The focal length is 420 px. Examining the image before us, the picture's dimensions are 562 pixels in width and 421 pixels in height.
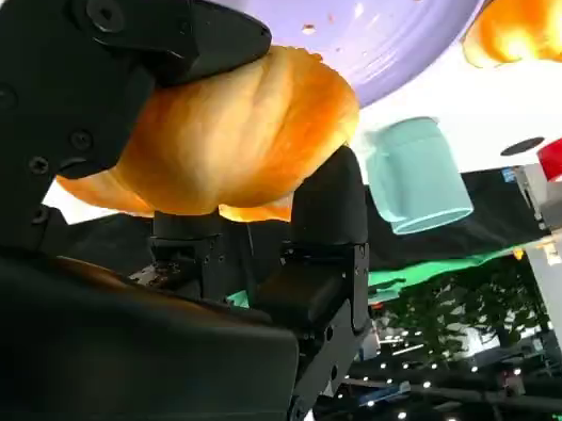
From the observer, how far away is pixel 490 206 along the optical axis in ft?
3.223

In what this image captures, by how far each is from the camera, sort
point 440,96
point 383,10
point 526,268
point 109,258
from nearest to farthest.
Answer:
point 383,10
point 440,96
point 109,258
point 526,268

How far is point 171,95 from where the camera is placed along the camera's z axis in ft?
0.281

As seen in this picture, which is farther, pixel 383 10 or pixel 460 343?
pixel 460 343

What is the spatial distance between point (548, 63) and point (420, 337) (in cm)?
411.0

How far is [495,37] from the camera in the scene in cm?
23.9

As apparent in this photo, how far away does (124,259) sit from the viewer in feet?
2.146

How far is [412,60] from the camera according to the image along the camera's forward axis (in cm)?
25.0

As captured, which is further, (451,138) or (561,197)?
(561,197)

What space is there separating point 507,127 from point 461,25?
0.984 feet

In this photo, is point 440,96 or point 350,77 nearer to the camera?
point 350,77

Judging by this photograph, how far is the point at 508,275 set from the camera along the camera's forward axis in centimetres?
379.1

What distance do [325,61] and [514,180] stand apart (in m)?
0.962

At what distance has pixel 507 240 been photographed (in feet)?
3.168

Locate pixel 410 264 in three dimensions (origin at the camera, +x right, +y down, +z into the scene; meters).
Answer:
(0.276, 0.117, 0.879)

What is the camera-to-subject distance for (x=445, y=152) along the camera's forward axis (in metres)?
0.381

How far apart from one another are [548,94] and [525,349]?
4060 millimetres

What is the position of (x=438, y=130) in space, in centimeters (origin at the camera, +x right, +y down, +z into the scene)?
(15.0, -7.6, 39.3)

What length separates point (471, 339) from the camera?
12.665ft

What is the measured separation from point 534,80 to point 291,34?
0.258 metres

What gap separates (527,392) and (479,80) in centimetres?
420.9

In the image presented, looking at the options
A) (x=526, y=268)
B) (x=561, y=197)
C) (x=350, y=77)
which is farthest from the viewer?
(x=526, y=268)

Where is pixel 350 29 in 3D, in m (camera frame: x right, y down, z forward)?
(0.039, -0.102, 0.236)
